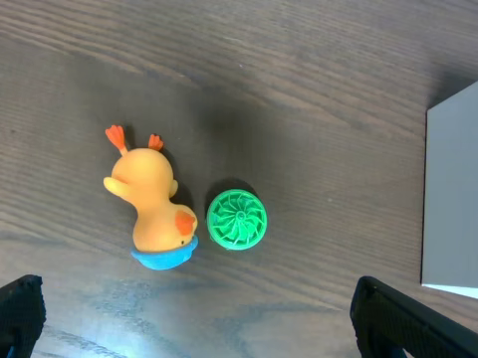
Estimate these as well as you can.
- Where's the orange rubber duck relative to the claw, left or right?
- left
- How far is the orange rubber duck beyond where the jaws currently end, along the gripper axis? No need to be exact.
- 6 inches
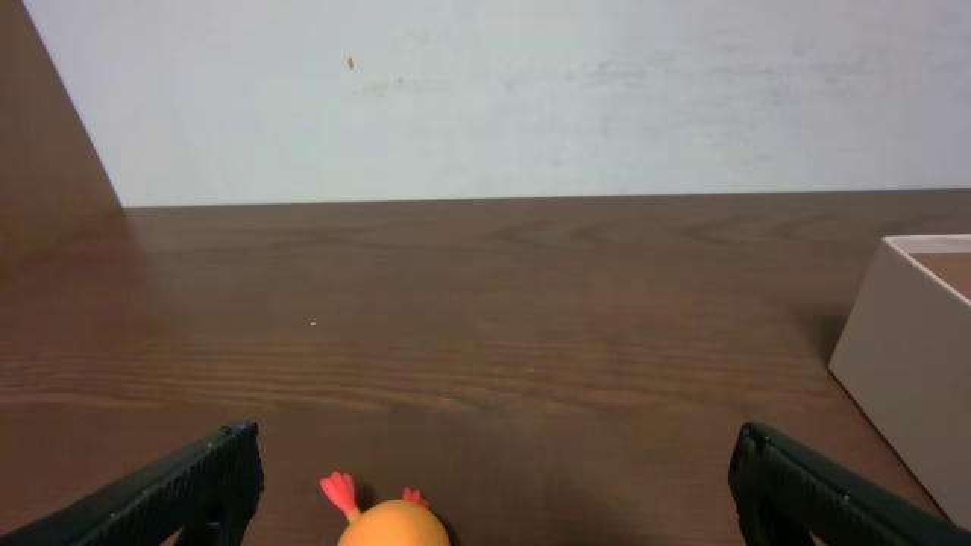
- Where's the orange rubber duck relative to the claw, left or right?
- left
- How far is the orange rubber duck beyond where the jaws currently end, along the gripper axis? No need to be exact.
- 3 inches
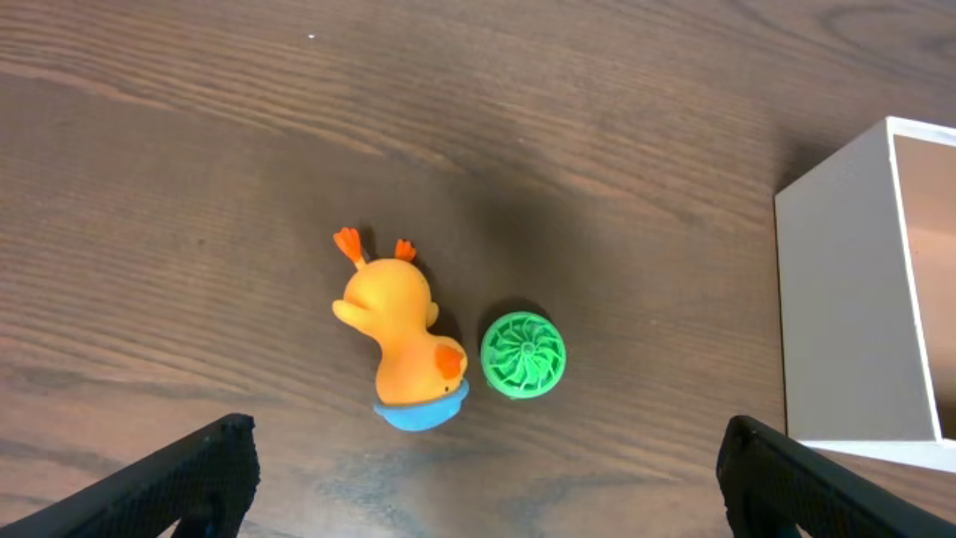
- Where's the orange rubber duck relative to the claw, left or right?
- left
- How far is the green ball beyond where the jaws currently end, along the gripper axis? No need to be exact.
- 7 inches
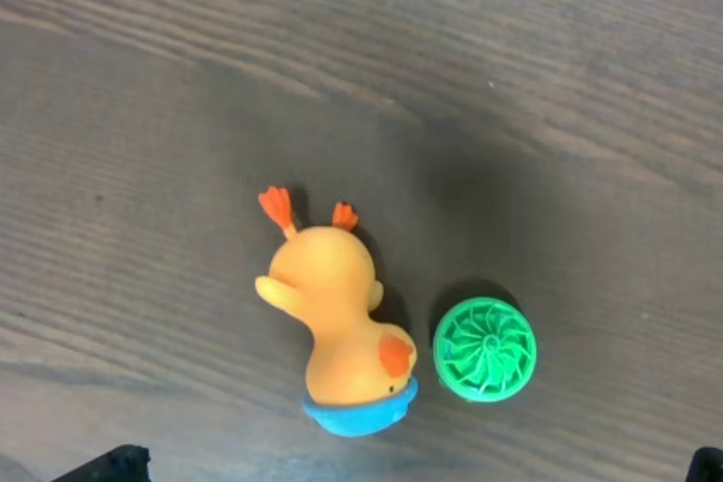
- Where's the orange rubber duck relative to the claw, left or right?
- left
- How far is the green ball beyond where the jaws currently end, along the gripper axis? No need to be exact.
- 6 inches
